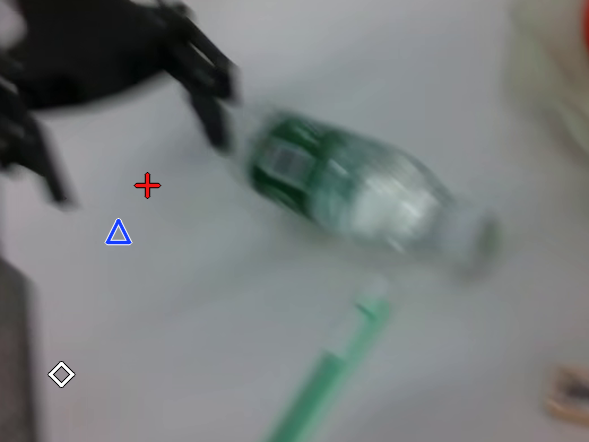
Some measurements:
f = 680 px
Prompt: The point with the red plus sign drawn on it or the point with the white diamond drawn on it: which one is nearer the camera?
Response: The point with the white diamond drawn on it is closer.

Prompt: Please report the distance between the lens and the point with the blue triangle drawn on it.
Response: The point with the blue triangle drawn on it sits about 493 millimetres away.

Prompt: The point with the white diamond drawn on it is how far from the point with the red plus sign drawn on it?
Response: approx 151 millimetres

